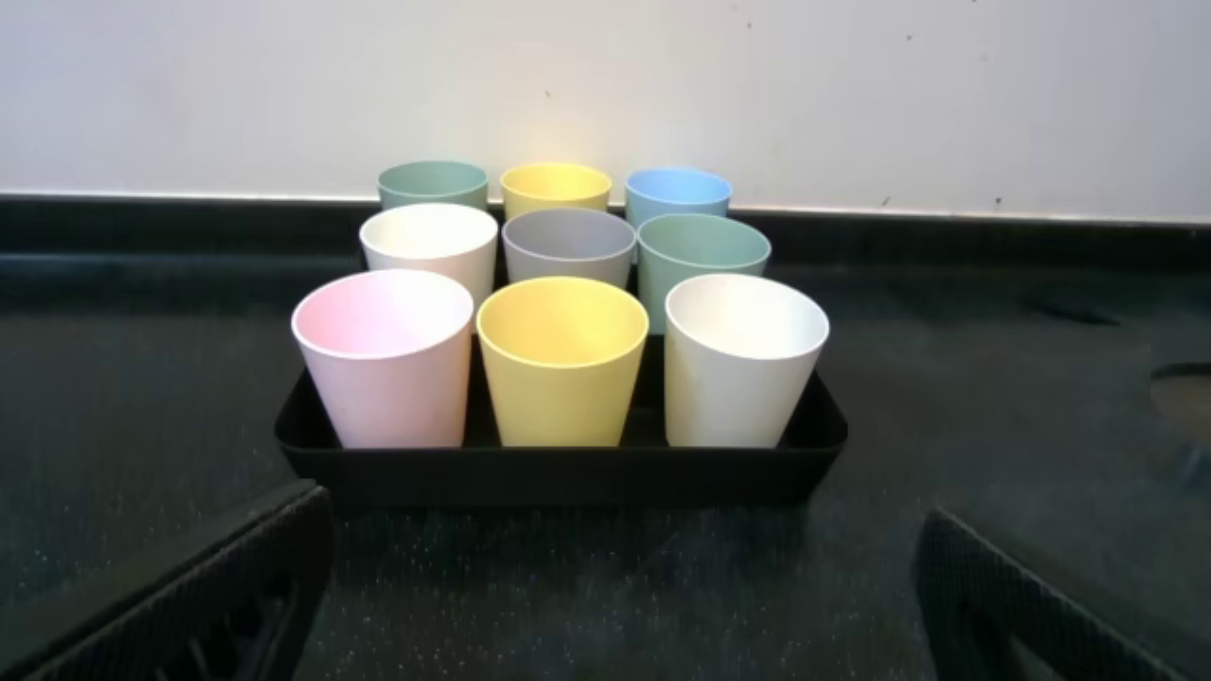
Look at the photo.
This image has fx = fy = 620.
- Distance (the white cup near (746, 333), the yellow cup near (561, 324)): 9 centimetres
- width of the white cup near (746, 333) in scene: 6 centimetres
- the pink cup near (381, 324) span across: 6 centimetres
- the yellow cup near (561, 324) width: 6 centimetres
